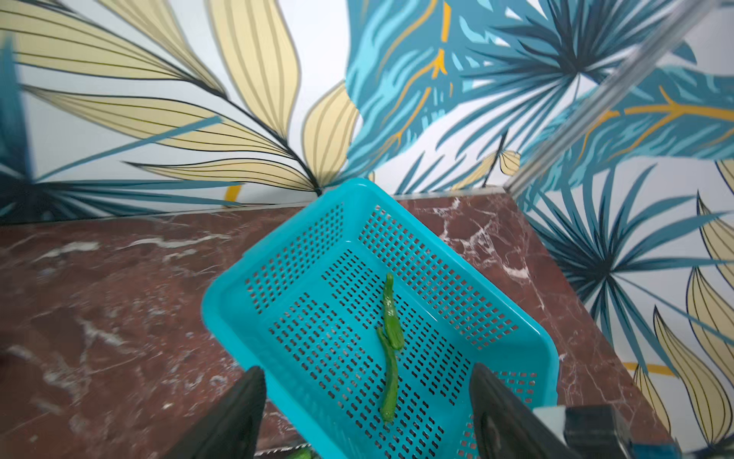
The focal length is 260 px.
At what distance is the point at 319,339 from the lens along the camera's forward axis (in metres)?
0.349

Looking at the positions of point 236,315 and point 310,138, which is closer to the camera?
point 236,315

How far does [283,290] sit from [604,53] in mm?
650

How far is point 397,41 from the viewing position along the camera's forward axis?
31.6 centimetres

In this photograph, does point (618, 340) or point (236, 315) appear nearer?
point (236, 315)

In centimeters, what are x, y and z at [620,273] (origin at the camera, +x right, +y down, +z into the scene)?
(52.8, 8.8, 53.2)

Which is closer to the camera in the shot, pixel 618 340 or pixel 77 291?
pixel 77 291

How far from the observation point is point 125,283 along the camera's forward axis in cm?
31.9

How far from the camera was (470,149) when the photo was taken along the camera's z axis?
1.769ft

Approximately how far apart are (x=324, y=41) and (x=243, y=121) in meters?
0.136

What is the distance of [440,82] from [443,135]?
0.107m

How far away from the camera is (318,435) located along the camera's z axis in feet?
0.703

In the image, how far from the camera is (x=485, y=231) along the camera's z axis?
569mm

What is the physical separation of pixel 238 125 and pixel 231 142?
0.027 metres

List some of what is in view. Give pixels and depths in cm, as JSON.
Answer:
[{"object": "basket", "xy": [293, 254], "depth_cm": 33.0}]

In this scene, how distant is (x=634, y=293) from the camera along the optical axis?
51.5 cm

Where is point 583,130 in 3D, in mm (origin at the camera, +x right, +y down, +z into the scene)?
(476, -201, 561)

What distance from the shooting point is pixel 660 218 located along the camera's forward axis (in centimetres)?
47.1
